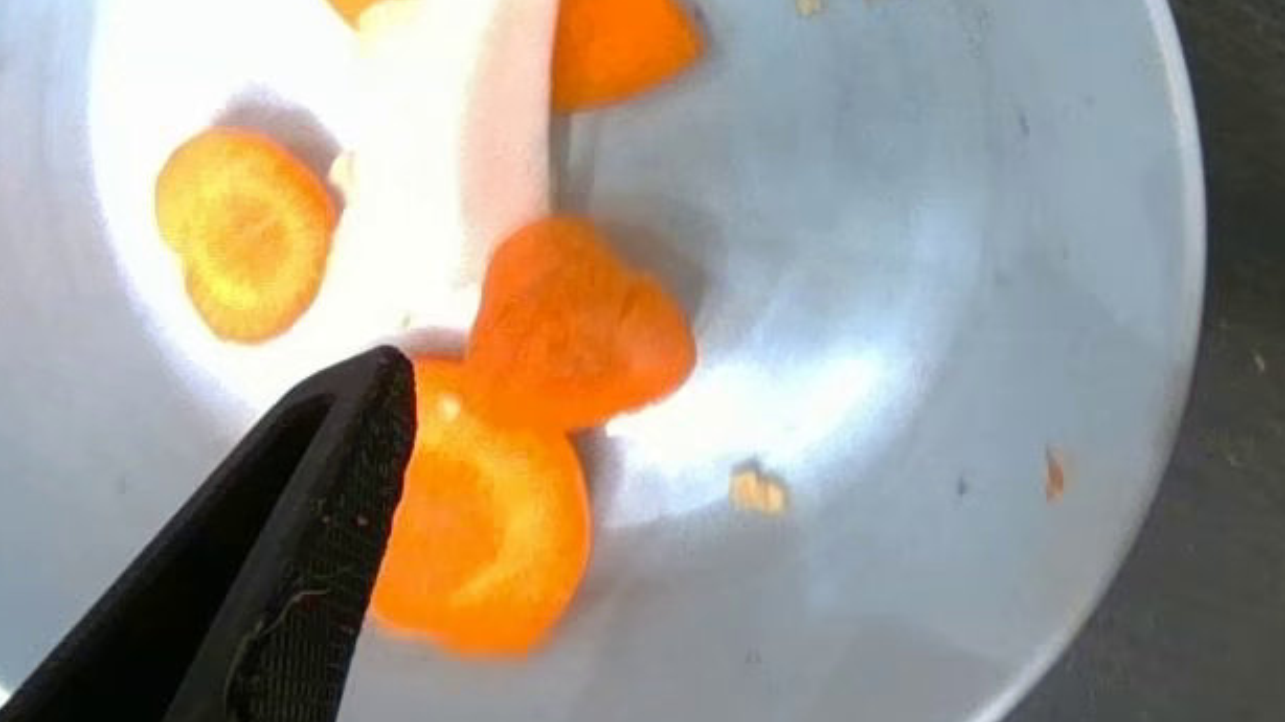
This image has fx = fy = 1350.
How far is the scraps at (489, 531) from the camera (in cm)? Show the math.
Actual size ≈ 2.7 cm
Opposite edges: (466, 656), (509, 430)
Size in the image = √((509 − 466)² + (656 − 430)²) = 230 px
Distance = focal length × actual size / size in the image = 1350 × 2.7 / 230 = 15.8 cm
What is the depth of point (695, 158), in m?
0.155
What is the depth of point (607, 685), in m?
0.160
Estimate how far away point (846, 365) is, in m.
0.162
